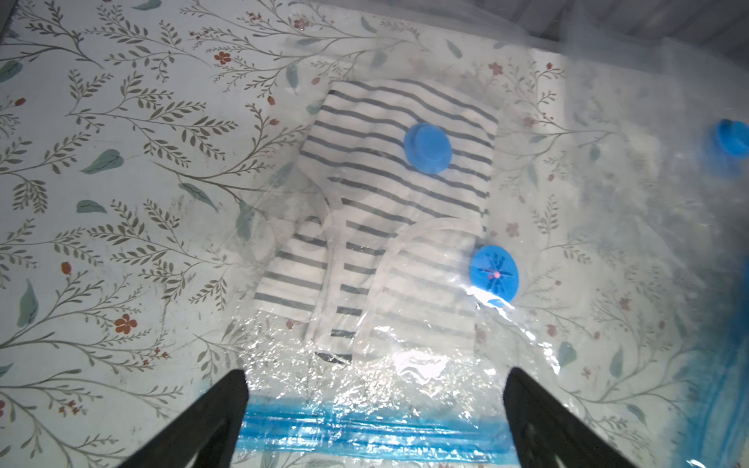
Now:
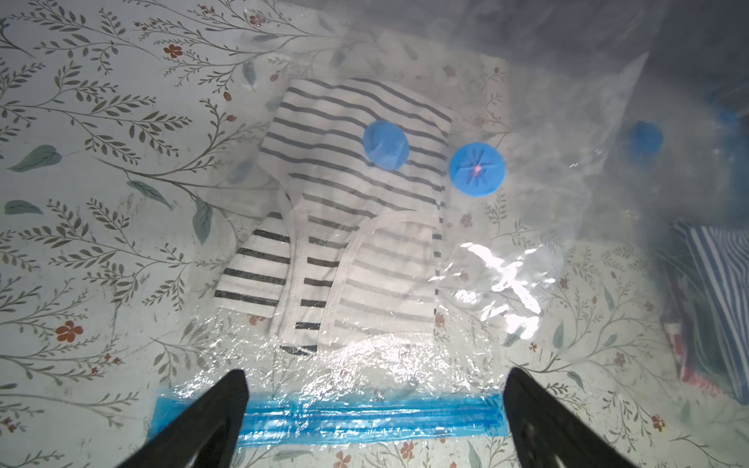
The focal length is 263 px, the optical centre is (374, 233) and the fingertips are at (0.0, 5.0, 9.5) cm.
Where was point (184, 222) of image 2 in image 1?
[228, 223]
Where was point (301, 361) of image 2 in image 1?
[336, 370]
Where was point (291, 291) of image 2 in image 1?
[327, 297]
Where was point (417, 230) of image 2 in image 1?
[458, 239]
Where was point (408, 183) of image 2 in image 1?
[450, 188]
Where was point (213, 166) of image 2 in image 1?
[256, 169]
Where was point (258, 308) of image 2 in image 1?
[295, 312]
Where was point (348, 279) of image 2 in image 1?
[385, 287]
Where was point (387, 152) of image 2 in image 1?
[429, 156]
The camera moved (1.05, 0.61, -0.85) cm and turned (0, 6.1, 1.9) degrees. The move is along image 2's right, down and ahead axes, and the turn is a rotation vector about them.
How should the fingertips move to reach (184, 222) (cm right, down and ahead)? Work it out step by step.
Match in image 1: (228, 223)
Lens distortion: small
With the camera's turn undone = (228, 223) rotated by (0, -6.1, -1.9) degrees = (189, 228)
Parallax in y = 228 − 222 = 6 px, too small to triangulate
Estimated depth ≈ 22.9 cm
Right of the camera = (x − centre x) × depth / focal length = (184 − 374) × 22.9 / 263 = -16.5 cm
Down from the camera = (y − centre y) × depth / focal length = (222 − 233) × 22.9 / 263 = -1.0 cm
From the fingertips = (right, down, depth) − fingertips = (-16.5, -1.0, 22.9) − (0.0, 5.0, 9.5) = (-16.5, -6.0, 13.4) cm
If I closed now, would that point be between the fingertips? no
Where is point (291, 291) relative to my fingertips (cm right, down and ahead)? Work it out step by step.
Match in image 1: (327, 297)
Lens distortion: small, but non-square pixels can throw off triangulation
Estimated depth ≈ 23.7 cm
Right of the camera ≈ -7.5 cm
Down from the camera ≈ 5.0 cm
From the fingertips = (right, down, depth) − fingertips = (-7.5, 5.0, 23.7) − (0.0, 5.0, 9.5) = (-7.5, 0.0, 14.2) cm
If I closed now, would that point be between the fingertips? no
